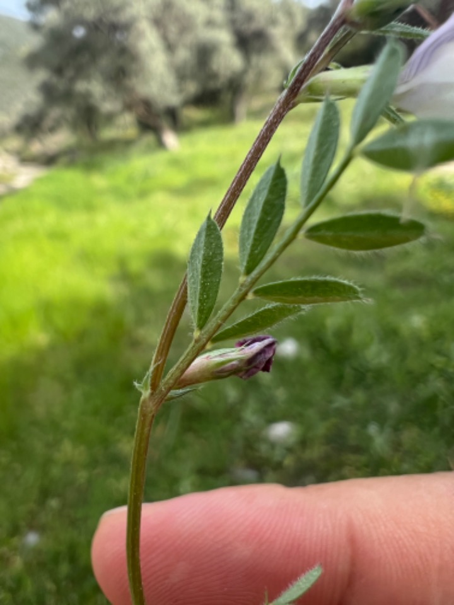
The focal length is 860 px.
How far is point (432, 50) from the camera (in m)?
0.088
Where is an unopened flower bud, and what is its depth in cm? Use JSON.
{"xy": [231, 361], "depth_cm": 9.7}
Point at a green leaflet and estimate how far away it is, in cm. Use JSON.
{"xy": [366, 232], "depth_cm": 8.6}
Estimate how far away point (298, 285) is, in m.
0.093
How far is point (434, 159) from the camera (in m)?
0.078
